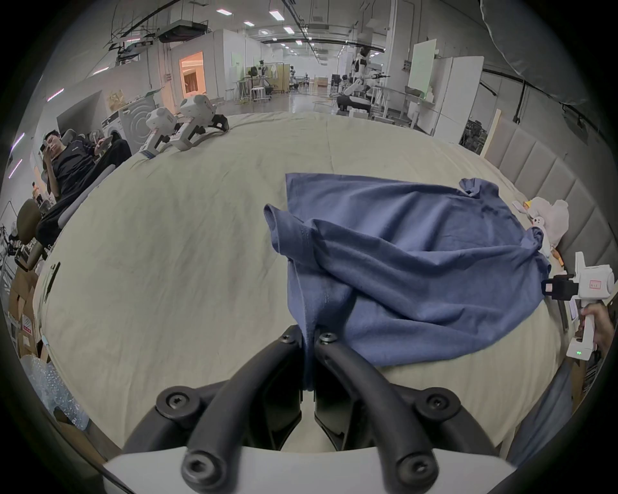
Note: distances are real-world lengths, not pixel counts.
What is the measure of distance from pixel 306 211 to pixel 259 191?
95 mm

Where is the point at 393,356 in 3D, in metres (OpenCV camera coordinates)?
(0.075, 0.098, 0.133)

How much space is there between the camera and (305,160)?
0.356m

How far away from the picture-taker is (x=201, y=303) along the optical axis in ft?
0.536

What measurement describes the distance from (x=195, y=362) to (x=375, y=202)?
306 mm

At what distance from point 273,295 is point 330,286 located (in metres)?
0.059

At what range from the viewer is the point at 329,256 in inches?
6.64

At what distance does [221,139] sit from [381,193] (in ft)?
1.686

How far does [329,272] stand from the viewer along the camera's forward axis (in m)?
0.164

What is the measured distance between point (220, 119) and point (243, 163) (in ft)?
1.255

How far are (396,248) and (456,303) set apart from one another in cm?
10.6

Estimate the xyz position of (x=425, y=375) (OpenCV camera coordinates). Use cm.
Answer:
(11.3, 12.5, 12.6)

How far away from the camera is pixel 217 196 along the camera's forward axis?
0.272 metres

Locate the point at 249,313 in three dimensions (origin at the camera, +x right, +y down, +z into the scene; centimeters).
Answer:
(-5.8, 6.3, 16.3)

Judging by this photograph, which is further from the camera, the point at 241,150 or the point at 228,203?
the point at 241,150

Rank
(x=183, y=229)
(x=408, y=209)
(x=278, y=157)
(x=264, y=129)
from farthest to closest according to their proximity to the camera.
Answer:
1. (x=264, y=129)
2. (x=278, y=157)
3. (x=408, y=209)
4. (x=183, y=229)

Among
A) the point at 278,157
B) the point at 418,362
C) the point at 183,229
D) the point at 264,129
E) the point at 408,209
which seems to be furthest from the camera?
the point at 264,129

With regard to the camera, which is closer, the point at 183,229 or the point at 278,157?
the point at 183,229

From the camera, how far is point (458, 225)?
254mm

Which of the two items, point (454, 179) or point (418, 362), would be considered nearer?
point (418, 362)

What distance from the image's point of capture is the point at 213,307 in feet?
0.534

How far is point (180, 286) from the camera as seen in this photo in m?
0.172

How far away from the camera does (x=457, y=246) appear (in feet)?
0.731
